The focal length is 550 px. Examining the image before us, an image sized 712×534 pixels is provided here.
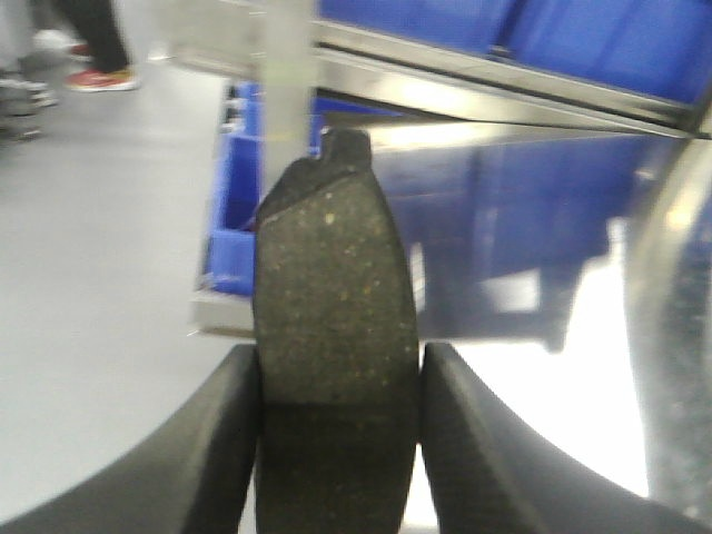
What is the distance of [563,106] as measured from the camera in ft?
2.550

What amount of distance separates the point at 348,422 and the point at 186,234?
65.83 inches

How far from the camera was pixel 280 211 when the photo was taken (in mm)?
109

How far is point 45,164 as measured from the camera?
192.1 cm

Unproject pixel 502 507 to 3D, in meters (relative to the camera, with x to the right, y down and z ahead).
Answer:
(0.021, 0.035, 0.072)

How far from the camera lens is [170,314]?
1461mm

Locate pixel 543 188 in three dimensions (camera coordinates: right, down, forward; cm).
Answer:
(23.2, -6.3, 63.1)

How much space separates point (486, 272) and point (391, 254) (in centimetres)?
40.9

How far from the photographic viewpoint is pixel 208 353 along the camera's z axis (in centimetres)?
138.3

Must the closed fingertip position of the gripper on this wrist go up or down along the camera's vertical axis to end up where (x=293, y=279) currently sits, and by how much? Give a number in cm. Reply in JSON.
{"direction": "up", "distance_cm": 2.3}

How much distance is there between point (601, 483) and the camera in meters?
0.070

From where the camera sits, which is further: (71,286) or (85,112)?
(85,112)

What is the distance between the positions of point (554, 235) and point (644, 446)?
0.771 feet

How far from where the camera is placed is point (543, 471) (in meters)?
0.073

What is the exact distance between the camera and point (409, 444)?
4.44 inches

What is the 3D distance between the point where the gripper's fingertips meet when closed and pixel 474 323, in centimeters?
34.8

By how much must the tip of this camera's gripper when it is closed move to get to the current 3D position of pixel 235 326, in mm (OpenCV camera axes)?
(-204, 130, 931)

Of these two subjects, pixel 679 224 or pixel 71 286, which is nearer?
pixel 679 224

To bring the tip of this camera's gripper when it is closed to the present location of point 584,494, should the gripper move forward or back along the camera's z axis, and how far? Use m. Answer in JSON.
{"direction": "back", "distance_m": 0.053}

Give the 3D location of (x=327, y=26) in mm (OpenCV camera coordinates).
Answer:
(-18, -280, 709)

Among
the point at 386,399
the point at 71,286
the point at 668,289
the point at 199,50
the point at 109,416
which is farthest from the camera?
the point at 71,286

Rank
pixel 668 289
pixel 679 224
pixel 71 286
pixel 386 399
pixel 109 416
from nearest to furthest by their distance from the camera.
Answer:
pixel 386 399
pixel 668 289
pixel 679 224
pixel 109 416
pixel 71 286

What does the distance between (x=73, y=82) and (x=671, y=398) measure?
2558 mm

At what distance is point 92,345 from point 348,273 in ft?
4.618

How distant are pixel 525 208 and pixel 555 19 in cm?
33.7

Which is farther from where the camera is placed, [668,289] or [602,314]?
[668,289]

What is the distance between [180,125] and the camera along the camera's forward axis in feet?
7.235
